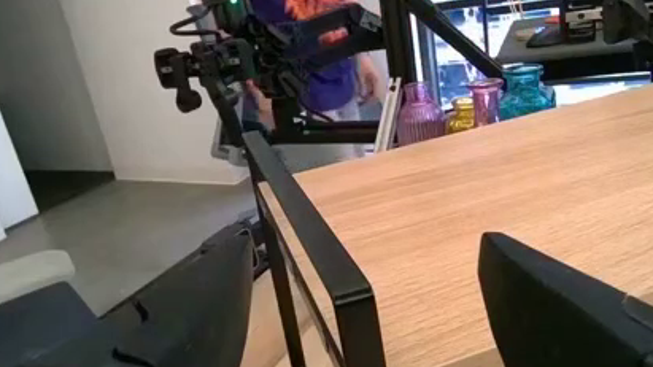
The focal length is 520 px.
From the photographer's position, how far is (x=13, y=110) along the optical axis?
3713mm

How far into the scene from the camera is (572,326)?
2.90 inches

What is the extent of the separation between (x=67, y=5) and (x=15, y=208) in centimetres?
131.3

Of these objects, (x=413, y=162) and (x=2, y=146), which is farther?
(x=2, y=146)

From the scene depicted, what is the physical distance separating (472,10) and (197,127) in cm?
196.6

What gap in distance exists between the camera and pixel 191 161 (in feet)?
11.232

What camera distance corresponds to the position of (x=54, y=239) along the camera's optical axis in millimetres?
3003

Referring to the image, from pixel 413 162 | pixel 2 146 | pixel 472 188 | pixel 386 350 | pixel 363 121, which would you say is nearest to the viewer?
pixel 386 350

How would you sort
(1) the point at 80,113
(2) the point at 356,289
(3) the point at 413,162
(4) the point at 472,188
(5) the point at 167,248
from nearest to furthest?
(2) the point at 356,289 < (4) the point at 472,188 < (3) the point at 413,162 < (5) the point at 167,248 < (1) the point at 80,113

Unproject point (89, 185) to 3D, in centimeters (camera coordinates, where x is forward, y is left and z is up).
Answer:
(391.0, 180.9, -1.0)

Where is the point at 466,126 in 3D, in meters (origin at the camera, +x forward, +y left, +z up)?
(0.588, -0.159, 0.065)

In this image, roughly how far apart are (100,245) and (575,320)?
119.65 inches

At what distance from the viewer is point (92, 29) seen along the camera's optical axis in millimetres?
3214

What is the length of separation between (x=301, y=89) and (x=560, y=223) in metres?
0.768

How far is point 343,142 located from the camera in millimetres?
927

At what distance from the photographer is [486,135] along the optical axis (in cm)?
32.7

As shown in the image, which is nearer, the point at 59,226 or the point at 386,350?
the point at 386,350

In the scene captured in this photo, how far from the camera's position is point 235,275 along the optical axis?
8.8 centimetres

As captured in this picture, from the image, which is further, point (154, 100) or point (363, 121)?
point (154, 100)

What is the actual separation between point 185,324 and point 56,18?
3.798 m

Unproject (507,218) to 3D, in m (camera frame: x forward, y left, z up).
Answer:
(0.221, -0.077, -0.015)

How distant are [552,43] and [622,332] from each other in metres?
1.201

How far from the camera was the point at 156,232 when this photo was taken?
285.1cm
